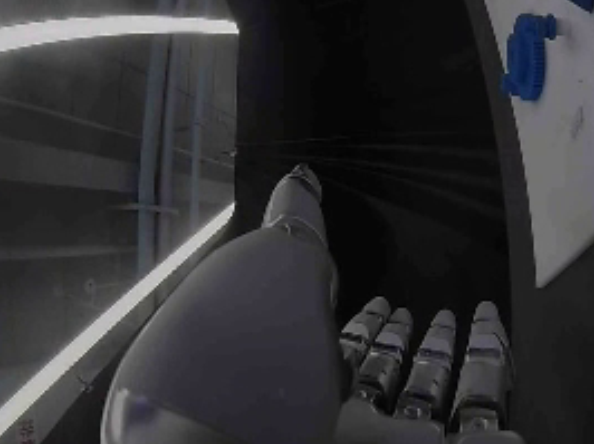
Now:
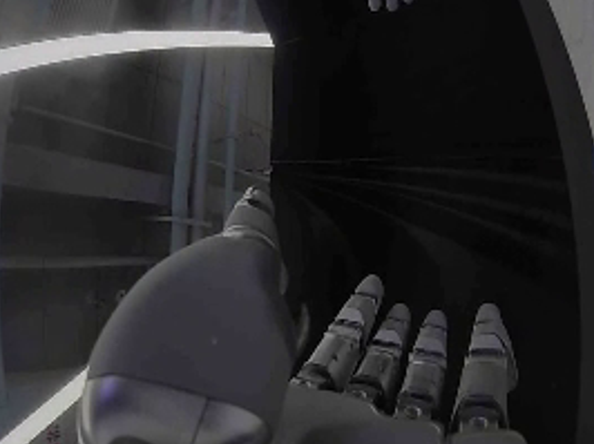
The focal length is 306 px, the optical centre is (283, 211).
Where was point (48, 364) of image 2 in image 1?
[18, 358]
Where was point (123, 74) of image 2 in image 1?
[90, 61]
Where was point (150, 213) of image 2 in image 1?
[117, 201]
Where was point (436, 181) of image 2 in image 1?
[393, 156]
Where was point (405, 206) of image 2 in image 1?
[363, 180]
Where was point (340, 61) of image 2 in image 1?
[302, 45]
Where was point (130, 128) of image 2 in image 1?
[96, 115]
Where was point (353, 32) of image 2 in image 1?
[314, 17]
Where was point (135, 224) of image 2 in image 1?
[102, 211]
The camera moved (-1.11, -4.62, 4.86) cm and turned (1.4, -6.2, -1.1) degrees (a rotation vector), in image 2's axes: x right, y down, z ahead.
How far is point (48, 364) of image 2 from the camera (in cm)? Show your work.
Match in image 1: (18, 358)
Lens distortion: too large to triangulate
Depth by eye ≈ 174.6 cm
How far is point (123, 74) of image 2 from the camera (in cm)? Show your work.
Match in image 1: (90, 61)
Lens distortion: too large to triangulate
Depth by eye ≈ 204.4 cm
